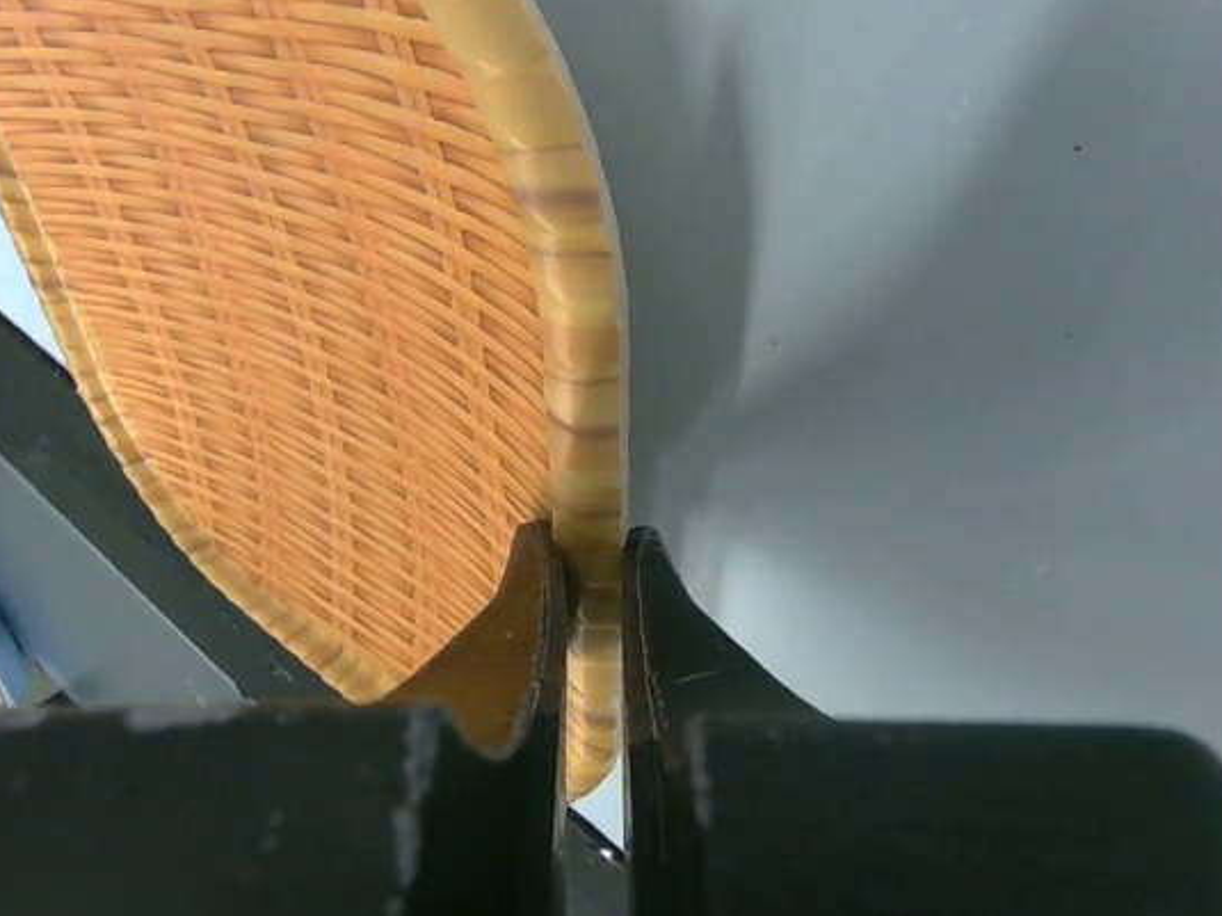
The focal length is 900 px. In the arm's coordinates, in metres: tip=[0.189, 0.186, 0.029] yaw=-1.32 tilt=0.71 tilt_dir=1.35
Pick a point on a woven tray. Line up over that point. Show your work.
Woven tray: pixel (581, 378)
Spot straight below the gripper: (654, 497)
Error right in the picture: about 0.005 m, ignoring height (the point only appears left of the landing spot because of the viewpoint)
Error up in the picture: about 0.038 m
Picture right, in the arm's axes = (cos(yaw), sin(yaw)) = (cos(-1.32), sin(-1.32)) = (0.248, -0.969)
Picture up, in the arm's axes = (-sin(yaw), cos(yaw)) = (0.969, 0.248)
Move = error right * picture right + error up * picture up = 0.005 * (0.248, -0.969) + 0.038 * (0.969, 0.248) = (0.038, 0.005) m
New position = tip + move = (0.189, 0.186) + (0.038, 0.005) = (0.227, 0.191) m
Distance to move = sqrt(0.038^2 + 0.005^2) = 0.038 m
Already lined up (within 0.02 m)? 0.038 >= 0.02, so no
